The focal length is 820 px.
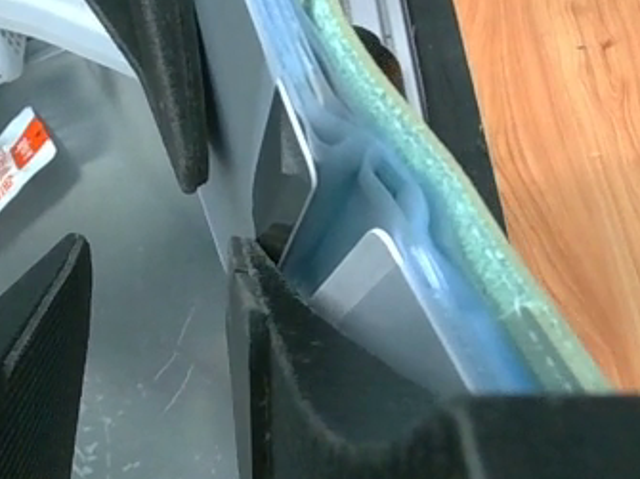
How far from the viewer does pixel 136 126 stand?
699mm

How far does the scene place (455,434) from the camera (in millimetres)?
36

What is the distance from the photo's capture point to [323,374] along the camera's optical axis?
0.086 metres

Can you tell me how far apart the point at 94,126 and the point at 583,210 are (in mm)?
422

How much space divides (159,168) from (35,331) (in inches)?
22.98

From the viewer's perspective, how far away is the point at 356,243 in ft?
0.349

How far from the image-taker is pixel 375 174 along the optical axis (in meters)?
0.098

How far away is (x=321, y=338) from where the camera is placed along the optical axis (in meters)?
0.098

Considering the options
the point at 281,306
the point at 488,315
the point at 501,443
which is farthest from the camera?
the point at 281,306

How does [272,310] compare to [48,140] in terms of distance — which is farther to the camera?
[48,140]

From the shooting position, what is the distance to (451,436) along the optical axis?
3.6 centimetres

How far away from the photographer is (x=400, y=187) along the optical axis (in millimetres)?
95

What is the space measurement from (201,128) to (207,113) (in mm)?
12

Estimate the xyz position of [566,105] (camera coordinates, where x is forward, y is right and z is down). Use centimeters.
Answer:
(55.0, 15.6, -8.7)

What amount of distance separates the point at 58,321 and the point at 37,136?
0.671 meters

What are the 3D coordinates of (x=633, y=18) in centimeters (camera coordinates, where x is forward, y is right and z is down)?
(55.6, 20.1, -14.5)

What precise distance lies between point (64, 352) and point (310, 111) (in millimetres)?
49

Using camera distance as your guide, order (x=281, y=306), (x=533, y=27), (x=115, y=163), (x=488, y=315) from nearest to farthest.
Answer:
(x=488, y=315) → (x=281, y=306) → (x=533, y=27) → (x=115, y=163)

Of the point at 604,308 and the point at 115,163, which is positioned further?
the point at 115,163

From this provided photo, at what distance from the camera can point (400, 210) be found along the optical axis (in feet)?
0.310

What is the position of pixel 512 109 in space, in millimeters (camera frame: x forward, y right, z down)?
(564, 126, -88)

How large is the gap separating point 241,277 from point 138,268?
1.735 feet

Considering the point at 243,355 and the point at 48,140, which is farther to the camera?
the point at 48,140
